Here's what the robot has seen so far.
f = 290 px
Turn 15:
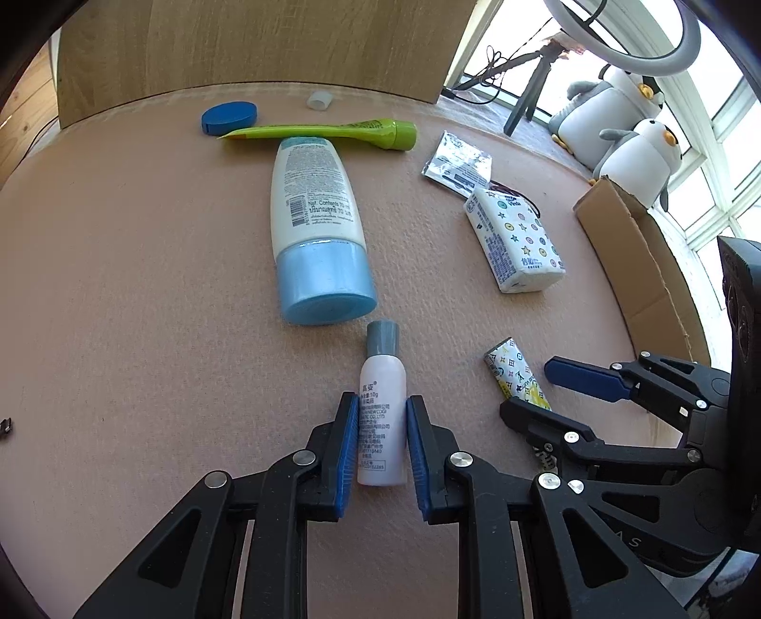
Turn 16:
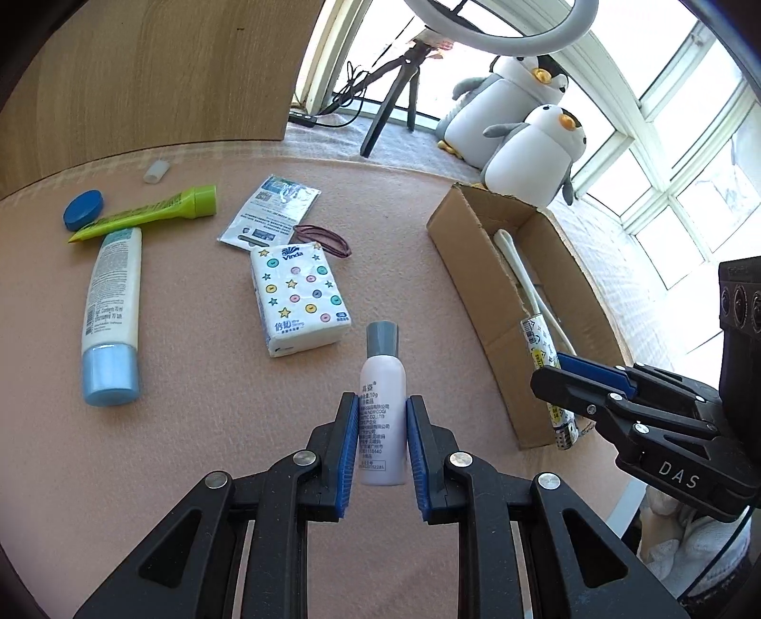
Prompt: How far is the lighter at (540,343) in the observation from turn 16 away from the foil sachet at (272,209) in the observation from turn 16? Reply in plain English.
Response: That's roughly 0.24 meters.

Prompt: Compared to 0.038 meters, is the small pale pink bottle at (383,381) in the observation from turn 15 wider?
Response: No

